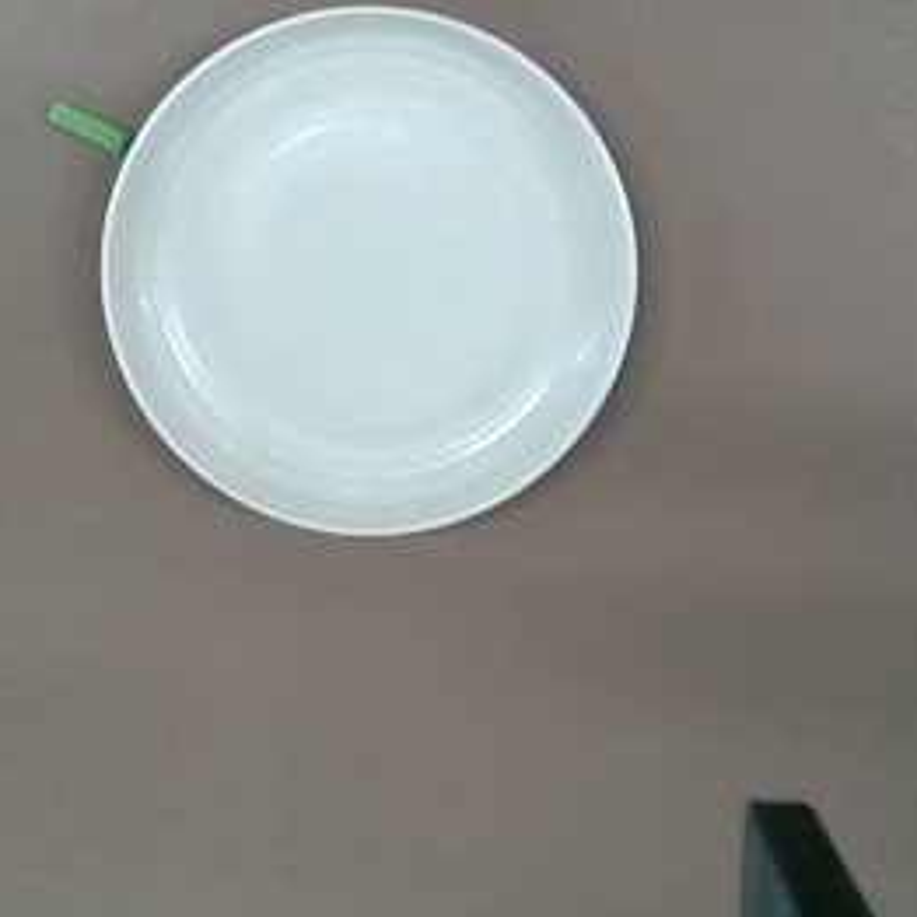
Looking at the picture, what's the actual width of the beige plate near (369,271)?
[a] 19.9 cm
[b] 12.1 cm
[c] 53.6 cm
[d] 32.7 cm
[a]
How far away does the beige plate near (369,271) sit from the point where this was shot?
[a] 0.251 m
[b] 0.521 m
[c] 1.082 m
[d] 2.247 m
[b]
